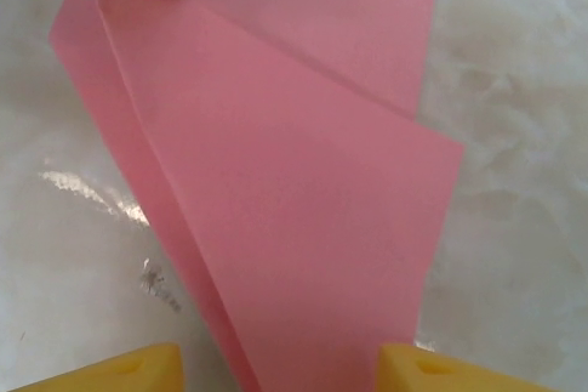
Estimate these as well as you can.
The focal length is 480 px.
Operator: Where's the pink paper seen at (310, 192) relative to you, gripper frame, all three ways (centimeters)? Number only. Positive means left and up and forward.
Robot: [-0.8, 1.9, 3.9]
